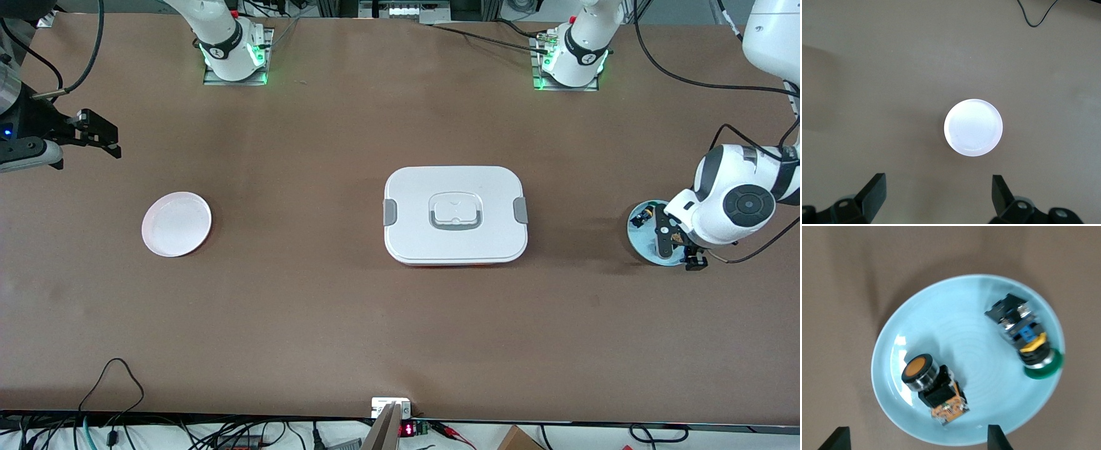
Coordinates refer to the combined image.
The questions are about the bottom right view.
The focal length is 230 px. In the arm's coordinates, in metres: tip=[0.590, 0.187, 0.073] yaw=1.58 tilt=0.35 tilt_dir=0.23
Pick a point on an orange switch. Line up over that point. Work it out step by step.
Orange switch: pixel (932, 389)
Going straight down, the gripper lands at: (918, 389)
Offset right in the picture ≈ 0.013 m
Offset up in the picture ≈ -0.005 m
Picture right, in the arm's axes = (cos(yaw), sin(yaw)) = (cos(1.58), sin(1.58)) = (-0.009, 1.000)
Picture up, in the arm's axes = (-sin(yaw), cos(yaw)) = (-1.000, -0.009)
Move = offset right × picture right + offset up × picture up = 0.013 × (-0.009, 1.000) + (-0.005) × (-1.000, -0.009) = (0.005, 0.013) m
New position = tip + move = (0.590, 0.187) + (0.005, 0.013) = (0.595, 0.200) m
Distance to move = √(0.005² + 0.013²) = 0.014 m
Lined up before the move (within 0.02 m)? 0.014 < 0.02, so yes
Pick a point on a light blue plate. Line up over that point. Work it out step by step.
Light blue plate: pixel (981, 358)
Going straight down, the gripper lands at: (918, 389)
Offset right in the picture ≈ 0.065 m
Offset up in the picture ≈ 0.008 m
Picture right, in the arm's axes = (cos(yaw), sin(yaw)) = (cos(1.58), sin(1.58)) = (-0.009, 1.000)
Picture up, in the arm's axes = (-sin(yaw), cos(yaw)) = (-1.000, -0.009)
Move = offset right × picture right + offset up × picture up = 0.065 × (-0.009, 1.000) + 0.008 × (-1.000, -0.009) = (-0.009, 0.065) m
New position = tip + move = (0.590, 0.187) + (-0.009, 0.065) = (0.581, 0.252) m
Distance to move = √((-0.009)² + 0.065²) = 0.066 m
Lined up before the move (within 0.02 m)? 0.066 ≥ 0.02, so no
